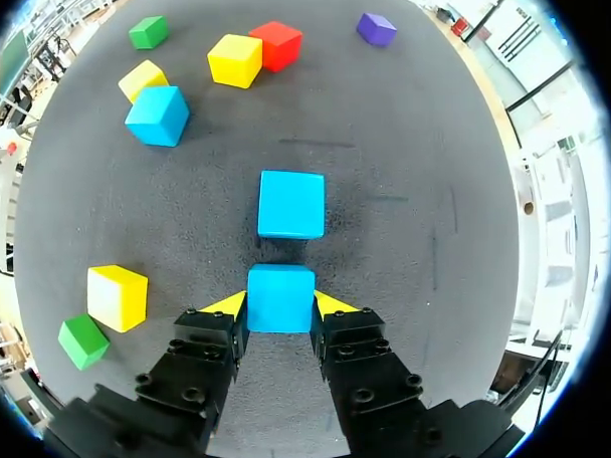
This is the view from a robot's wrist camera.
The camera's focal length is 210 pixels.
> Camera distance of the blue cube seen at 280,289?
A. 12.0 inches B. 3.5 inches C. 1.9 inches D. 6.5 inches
B. 3.5 inches
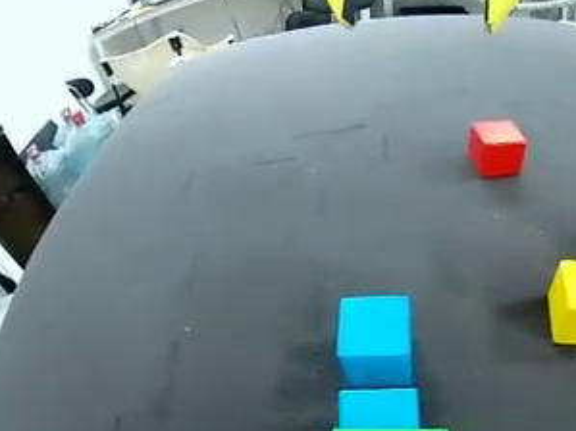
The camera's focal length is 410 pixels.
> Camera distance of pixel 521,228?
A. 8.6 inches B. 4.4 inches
A. 8.6 inches
